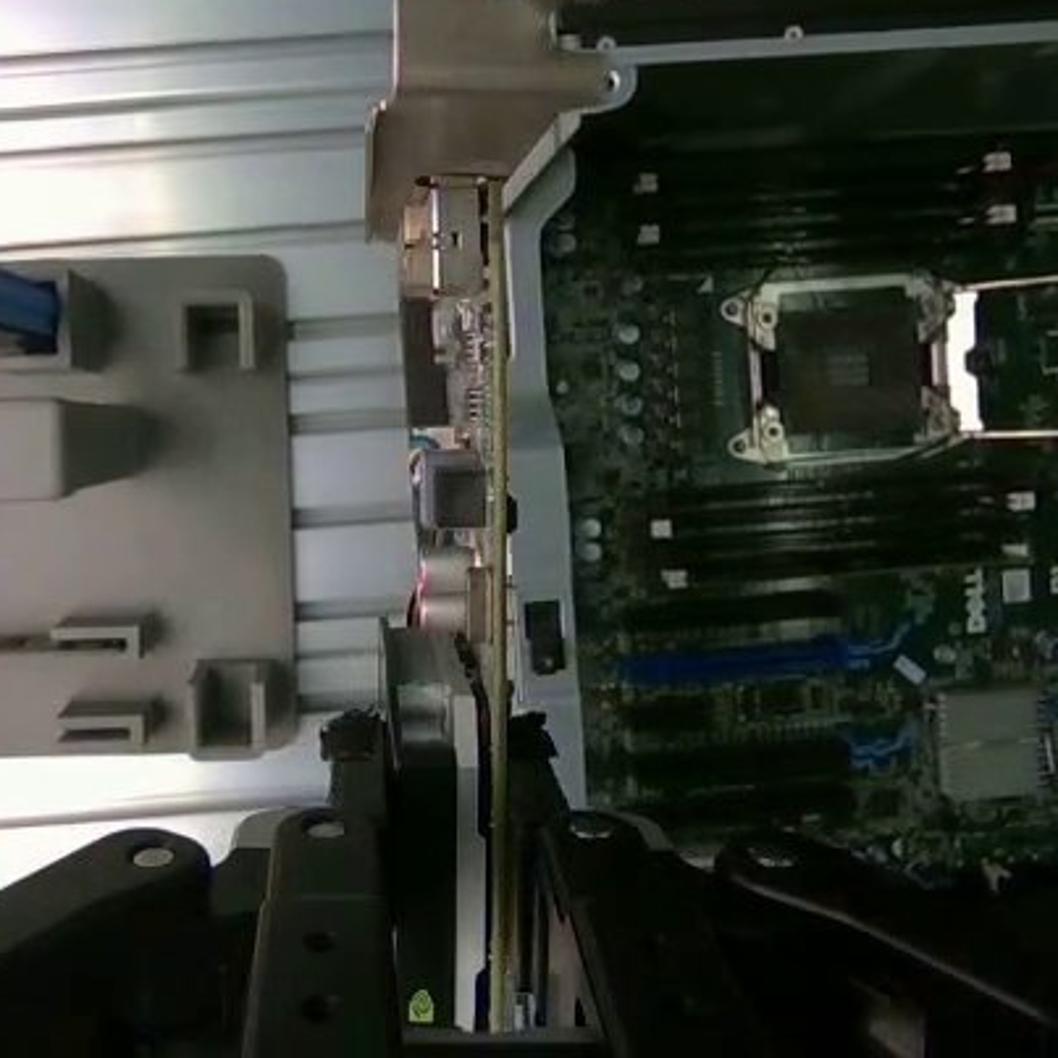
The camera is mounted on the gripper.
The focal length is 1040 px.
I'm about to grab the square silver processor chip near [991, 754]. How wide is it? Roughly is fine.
Approx. 4 cm.
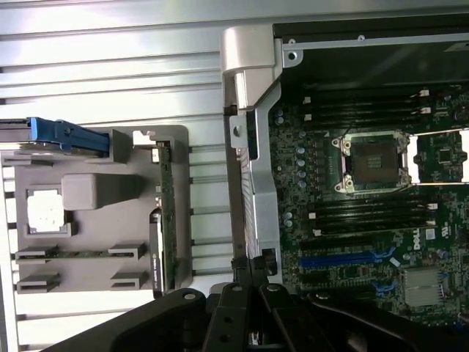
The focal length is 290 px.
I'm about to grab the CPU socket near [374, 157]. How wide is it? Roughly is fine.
Approx. 8 cm.
